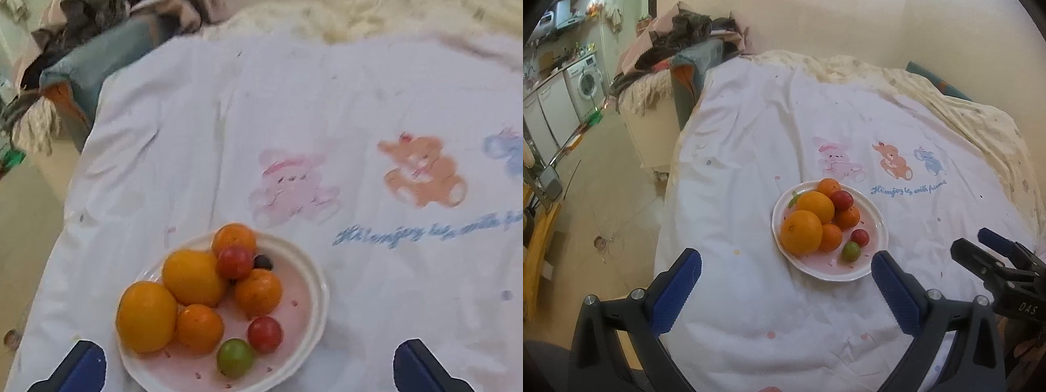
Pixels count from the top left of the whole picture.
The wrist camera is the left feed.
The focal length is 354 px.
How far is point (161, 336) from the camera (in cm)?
28.7
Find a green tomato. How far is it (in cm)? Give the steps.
Location: (235, 358)
Opposite edges: (218, 350), (252, 367)
Apparent size = sqrt((252 - 218)**2 + (367 - 350)**2) = 38 px
Actual size ~ 3.1 cm
Distance = focal length * actual size / apparent size = 354 * 3.1 / 38 = 28.9 cm
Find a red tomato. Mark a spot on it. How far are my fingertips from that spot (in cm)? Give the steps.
Where the fingertips would meet: at (252, 340), depth ~ 12.9 cm
Red tomato: at (265, 334), depth ~ 28.7 cm
Ahead = object depth - fingertip depth = 28.7 - 12.9 = 15.8 cm
Right of the fingertips ~ 1.2 cm
Down from the fingertips ~ 3.9 cm
Total distance = sqrt(ahead**2 + right**2 + down**2) = sqrt(15.8**2 + 1.2**2 + 3.9**2) = 16.3 cm
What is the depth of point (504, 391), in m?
0.20
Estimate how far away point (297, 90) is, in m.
0.59
